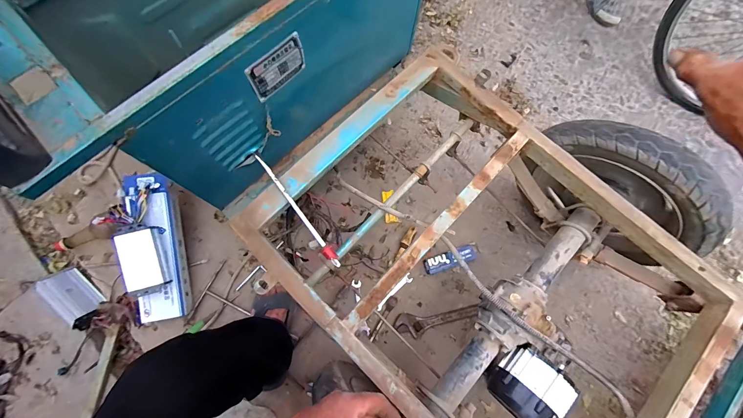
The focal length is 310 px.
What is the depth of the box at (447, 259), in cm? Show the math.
Edge pixels: (424, 268), (477, 250)
Physical size across the line of sight ~ 16.7 cm
Size in pixels = sqrt((477 - 424)**2 + (268 - 250)**2) = 56 px
Distance from the camera = focal length * physical size / size in pixels = 310 * 16.7 / 56 = 92.4 cm
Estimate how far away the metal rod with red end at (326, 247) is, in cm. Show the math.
Edge pixels: (251, 155), (340, 266)
Physical size across the line of sight ~ 27.5 cm
Size in pixels = sqrt((340 - 251)**2 + (266 - 155)**2) = 142 px
Distance from the camera = focal length * physical size / size in pixels = 310 * 27.5 / 142 = 60.0 cm
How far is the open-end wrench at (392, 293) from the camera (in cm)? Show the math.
Edge pixels: (375, 311), (409, 277)
Physical size across the line of sight ~ 13.9 cm
Size in pixels = sqrt((409 - 375)**2 + (311 - 277)**2) = 48 px
Distance from the camera = focal length * physical size / size in pixels = 310 * 13.9 / 48 = 89.8 cm
